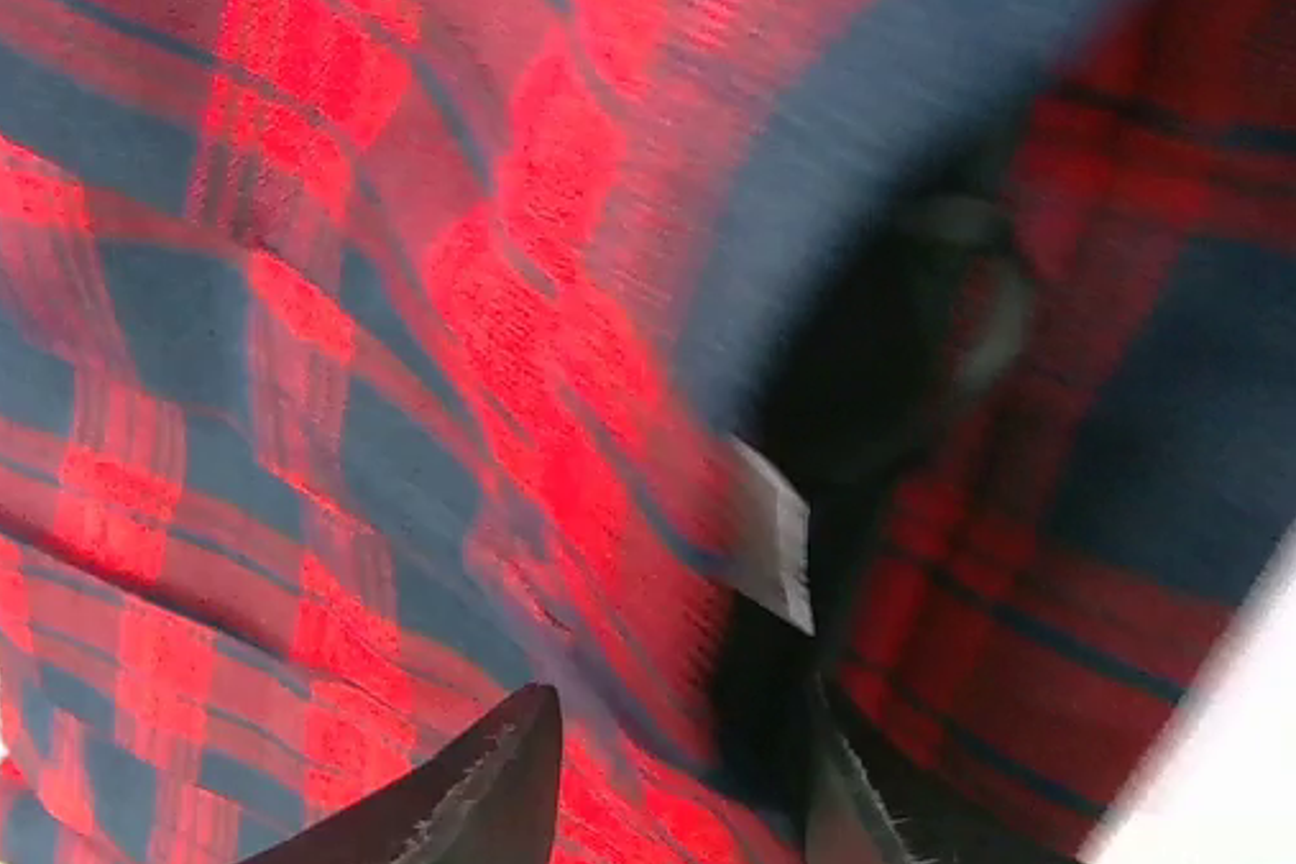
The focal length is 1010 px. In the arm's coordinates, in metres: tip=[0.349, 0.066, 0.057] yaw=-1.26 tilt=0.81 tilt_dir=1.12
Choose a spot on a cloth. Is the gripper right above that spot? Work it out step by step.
Cloth: pixel (346, 302)
Spot straight below the gripper: (677, 702)
Gap right in the image ≈ -0.079 m
Gap up in the image ≈ 0.054 m
Image right, in the arm's axes = (cos(yaw), sin(yaw)) = (cos(-1.26), sin(-1.26)) = (0.306, -0.952)
Image up, in the arm's axes = (-sin(yaw), cos(yaw)) = (0.952, 0.306)
Move = gap right × image right + gap up × image up = -0.079 × (0.306, -0.952) + 0.054 × (0.952, 0.306) = (0.027, 0.092) m
Target = tip + move = (0.349, 0.066) + (0.027, 0.092) = (0.376, 0.158) m
Length of the move = √(0.027² + 0.092²) = 0.096 m
Lined up (within 0.02 m)? 0.096 ≥ 0.02, so no
